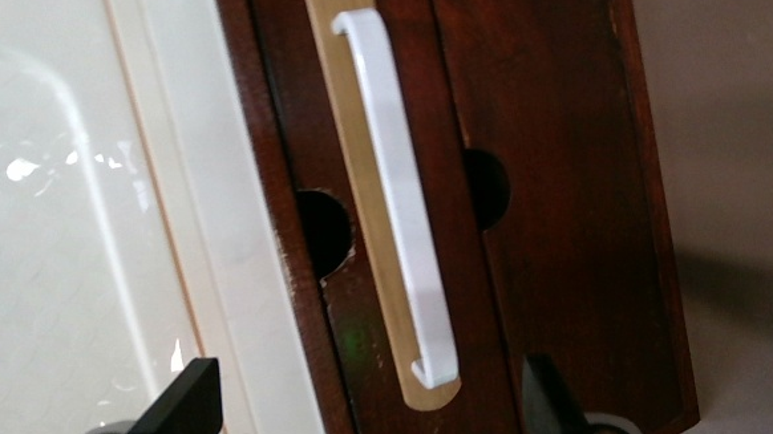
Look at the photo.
Which one is closer to the fingertips here, the white U-shaped bar handle or the pale wood strip?
Answer:
The white U-shaped bar handle
